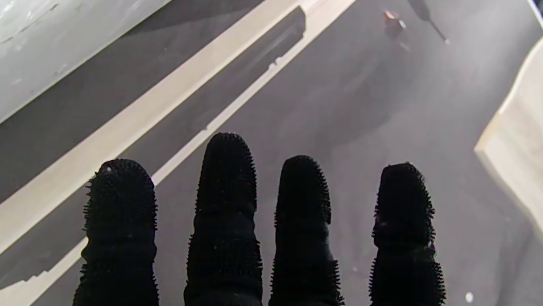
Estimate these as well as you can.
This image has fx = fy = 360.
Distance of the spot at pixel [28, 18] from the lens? The camera is 0.328 m from the spot at pixel [28, 18].
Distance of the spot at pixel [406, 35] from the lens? The camera is 0.754 m from the spot at pixel [406, 35].
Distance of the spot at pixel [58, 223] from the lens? The camera is 0.437 m from the spot at pixel [58, 223].
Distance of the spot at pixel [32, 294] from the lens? The camera is 0.412 m from the spot at pixel [32, 294].
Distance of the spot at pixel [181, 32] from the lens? The camera is 0.555 m from the spot at pixel [181, 32].
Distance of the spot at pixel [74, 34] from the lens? The camera is 0.409 m from the spot at pixel [74, 34].
